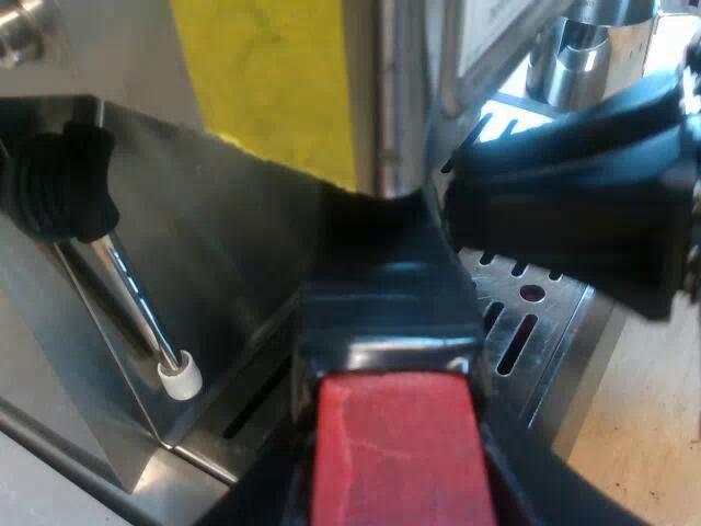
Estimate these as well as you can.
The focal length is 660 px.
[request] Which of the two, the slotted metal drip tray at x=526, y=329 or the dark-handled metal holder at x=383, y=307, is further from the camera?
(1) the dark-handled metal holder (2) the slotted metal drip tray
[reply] (2)
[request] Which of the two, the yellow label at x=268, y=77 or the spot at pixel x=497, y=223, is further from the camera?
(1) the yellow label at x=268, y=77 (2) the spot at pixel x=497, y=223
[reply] (2)
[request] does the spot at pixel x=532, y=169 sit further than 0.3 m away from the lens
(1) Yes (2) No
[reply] (2)
